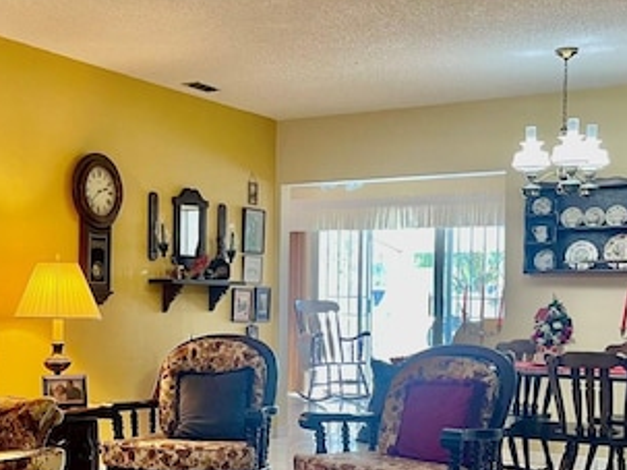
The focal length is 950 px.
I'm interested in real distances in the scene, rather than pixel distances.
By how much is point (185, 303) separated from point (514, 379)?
10.4ft

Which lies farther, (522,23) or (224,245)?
(224,245)

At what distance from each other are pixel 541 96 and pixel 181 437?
12.5ft

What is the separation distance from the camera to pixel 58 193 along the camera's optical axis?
5.78 meters

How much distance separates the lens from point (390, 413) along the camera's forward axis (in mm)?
4604

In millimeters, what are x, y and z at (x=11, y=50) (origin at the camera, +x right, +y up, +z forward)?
(-1748, 1062, 5453)

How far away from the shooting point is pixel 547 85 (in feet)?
22.5

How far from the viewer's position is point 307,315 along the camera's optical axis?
9.63 metres

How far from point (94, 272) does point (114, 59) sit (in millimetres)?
1340

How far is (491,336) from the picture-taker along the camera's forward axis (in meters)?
7.94

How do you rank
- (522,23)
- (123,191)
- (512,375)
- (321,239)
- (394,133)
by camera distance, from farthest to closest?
(321,239)
(394,133)
(123,191)
(522,23)
(512,375)

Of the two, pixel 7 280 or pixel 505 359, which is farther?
pixel 7 280

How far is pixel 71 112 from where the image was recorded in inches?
233

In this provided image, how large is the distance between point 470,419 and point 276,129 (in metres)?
4.30

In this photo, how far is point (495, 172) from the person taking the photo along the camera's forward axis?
7305 millimetres

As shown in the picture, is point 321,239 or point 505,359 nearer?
point 505,359

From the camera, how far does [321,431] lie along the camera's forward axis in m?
4.72

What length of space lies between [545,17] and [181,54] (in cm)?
212

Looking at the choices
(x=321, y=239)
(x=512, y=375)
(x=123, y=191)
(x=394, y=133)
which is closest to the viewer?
(x=512, y=375)

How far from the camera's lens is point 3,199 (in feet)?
17.6

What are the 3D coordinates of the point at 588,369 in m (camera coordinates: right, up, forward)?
(1.52, -0.76, 5.39)

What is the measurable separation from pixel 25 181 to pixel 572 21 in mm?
3156

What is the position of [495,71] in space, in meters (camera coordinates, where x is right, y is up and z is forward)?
(1.16, 1.04, 6.38)
